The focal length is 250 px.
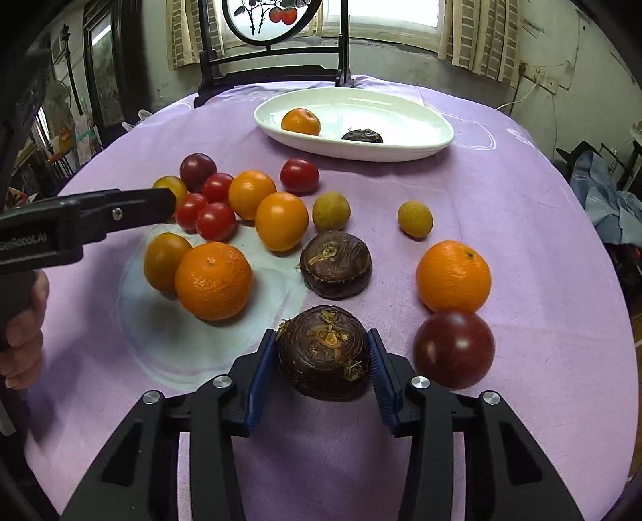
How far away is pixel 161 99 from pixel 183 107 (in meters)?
1.165

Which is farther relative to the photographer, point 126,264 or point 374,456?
point 126,264

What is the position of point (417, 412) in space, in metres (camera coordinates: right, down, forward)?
(0.031, 0.045, 0.066)

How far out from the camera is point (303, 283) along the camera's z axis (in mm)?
149

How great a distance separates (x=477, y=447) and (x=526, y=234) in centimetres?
20.7

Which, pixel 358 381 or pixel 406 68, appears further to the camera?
pixel 406 68

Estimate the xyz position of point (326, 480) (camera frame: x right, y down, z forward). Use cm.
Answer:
(0.2, 9.5, 8.4)

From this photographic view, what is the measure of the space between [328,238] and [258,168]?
0.137m

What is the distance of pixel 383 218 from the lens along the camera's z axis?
184 mm

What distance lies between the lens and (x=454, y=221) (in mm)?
181

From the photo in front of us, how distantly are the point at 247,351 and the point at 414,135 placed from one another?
0.310 m

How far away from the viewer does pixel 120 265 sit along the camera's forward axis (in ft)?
0.519

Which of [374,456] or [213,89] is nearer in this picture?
[374,456]

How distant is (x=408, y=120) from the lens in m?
0.299

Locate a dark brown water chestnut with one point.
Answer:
[323,353]

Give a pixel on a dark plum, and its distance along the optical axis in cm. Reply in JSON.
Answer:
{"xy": [454, 349], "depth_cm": 9.0}

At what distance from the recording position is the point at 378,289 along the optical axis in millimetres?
146

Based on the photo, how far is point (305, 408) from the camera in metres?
0.106

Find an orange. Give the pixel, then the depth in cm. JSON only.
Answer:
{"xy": [454, 277], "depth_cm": 11.1}

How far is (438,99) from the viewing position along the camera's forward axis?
389 mm
